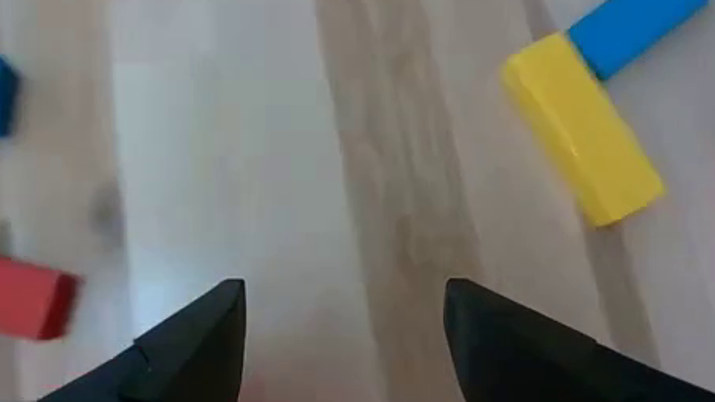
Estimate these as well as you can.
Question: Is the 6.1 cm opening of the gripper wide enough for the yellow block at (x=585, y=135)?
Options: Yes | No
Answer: Yes

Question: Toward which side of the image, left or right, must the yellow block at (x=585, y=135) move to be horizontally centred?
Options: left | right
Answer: left

